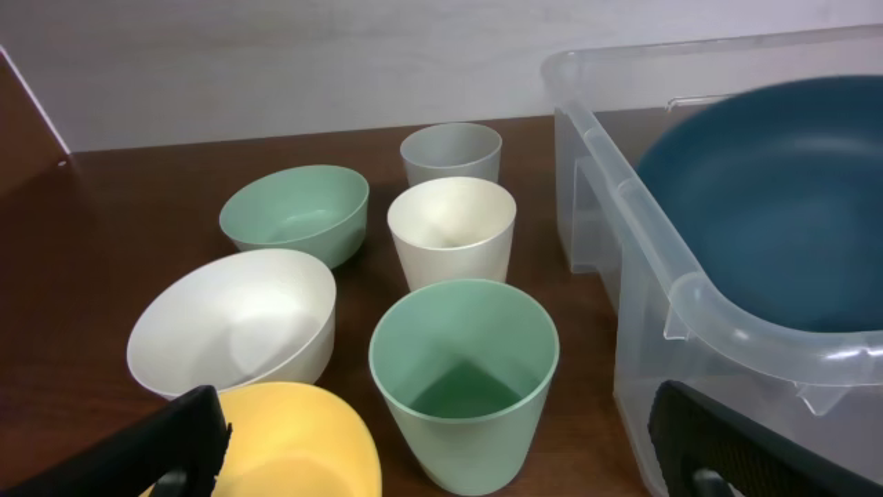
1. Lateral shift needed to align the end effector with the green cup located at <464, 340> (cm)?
Something like 1.1cm right.
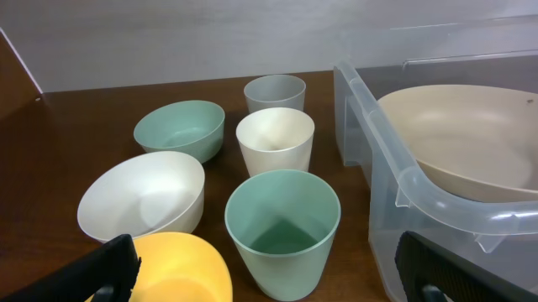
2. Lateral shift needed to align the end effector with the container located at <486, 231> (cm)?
Something like 8.7cm right.
